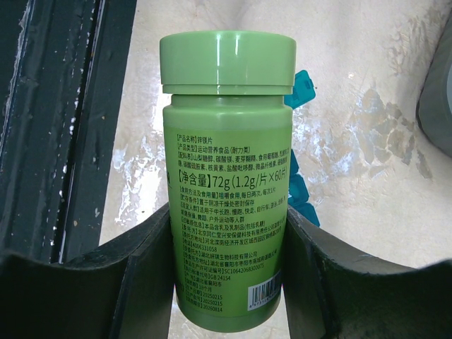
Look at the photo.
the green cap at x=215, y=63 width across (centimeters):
1.8
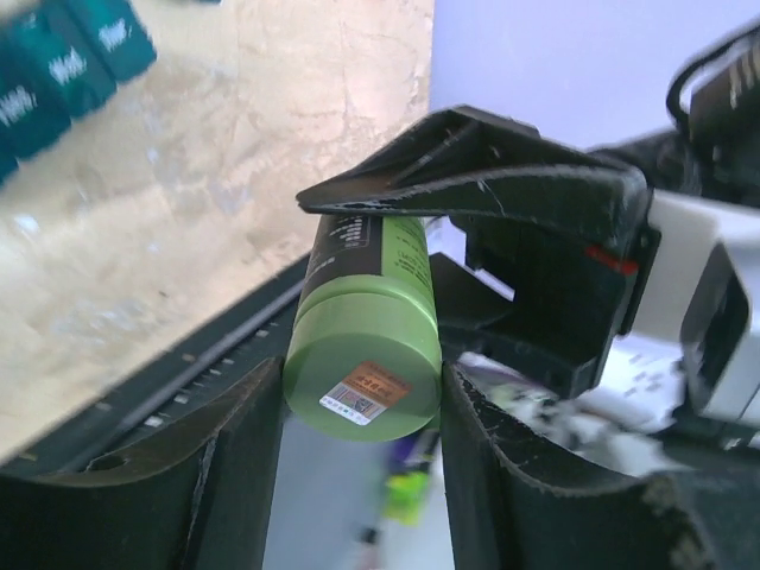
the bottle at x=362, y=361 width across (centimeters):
4.4
